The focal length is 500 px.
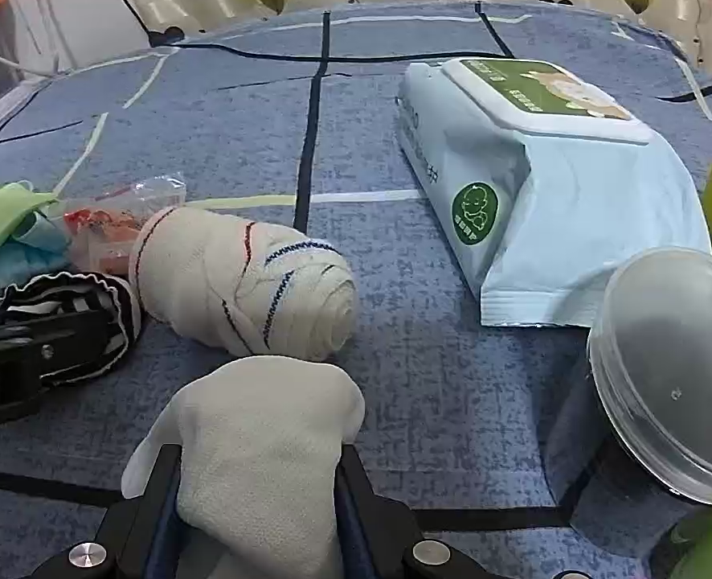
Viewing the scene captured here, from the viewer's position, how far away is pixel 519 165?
0.150 m

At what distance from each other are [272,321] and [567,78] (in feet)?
0.540

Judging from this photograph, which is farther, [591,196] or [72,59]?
[72,59]

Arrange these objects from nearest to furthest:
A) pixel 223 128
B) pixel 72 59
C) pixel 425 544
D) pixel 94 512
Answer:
pixel 425 544 < pixel 94 512 < pixel 223 128 < pixel 72 59

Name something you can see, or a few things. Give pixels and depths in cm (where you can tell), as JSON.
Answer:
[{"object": "white sock", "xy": [264, 449], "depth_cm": 9.8}, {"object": "clear-lidded jar", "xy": [690, 384]}, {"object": "rolled bandage", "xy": [248, 288], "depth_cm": 14.6}]

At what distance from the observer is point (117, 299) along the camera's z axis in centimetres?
17.5

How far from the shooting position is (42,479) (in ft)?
0.456

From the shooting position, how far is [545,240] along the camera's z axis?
0.144 meters

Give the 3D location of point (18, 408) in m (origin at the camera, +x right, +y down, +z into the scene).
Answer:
(-0.080, 0.028, 0.097)

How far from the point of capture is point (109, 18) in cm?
54.6

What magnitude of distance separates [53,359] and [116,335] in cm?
3.8

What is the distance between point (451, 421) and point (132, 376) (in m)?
0.116

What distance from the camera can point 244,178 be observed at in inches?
10.26

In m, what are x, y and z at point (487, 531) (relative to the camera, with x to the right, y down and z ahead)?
(0.040, 0.067, 0.126)

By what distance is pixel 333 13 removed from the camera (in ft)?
1.571

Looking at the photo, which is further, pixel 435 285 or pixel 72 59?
pixel 72 59

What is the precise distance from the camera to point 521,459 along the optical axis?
0.141m
